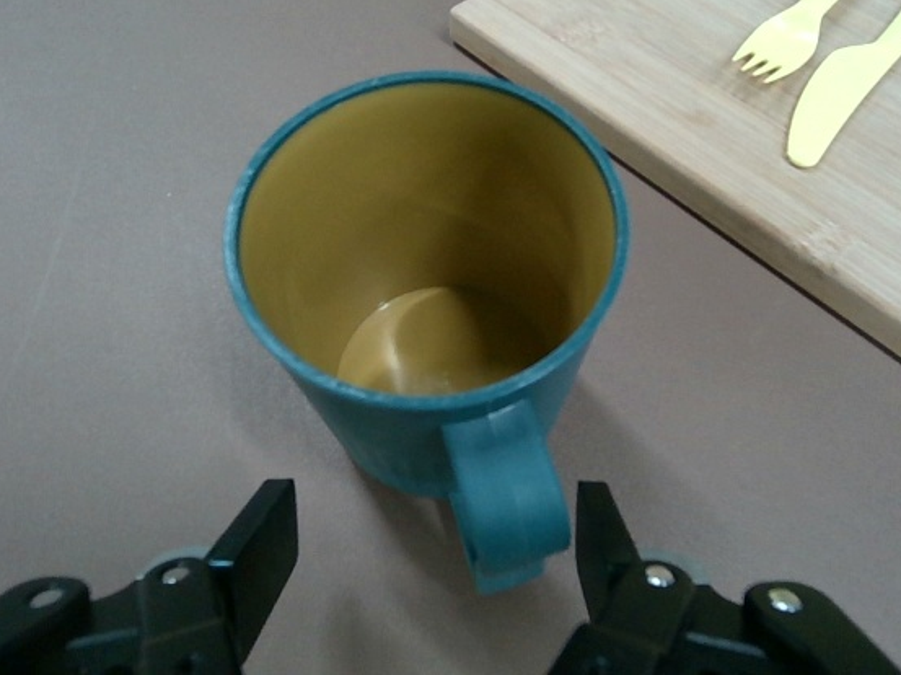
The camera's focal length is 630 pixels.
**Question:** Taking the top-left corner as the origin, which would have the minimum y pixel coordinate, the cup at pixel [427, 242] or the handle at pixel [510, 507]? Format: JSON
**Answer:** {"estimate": "the cup"}

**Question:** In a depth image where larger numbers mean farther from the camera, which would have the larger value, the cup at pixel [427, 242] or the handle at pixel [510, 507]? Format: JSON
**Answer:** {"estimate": "the cup"}

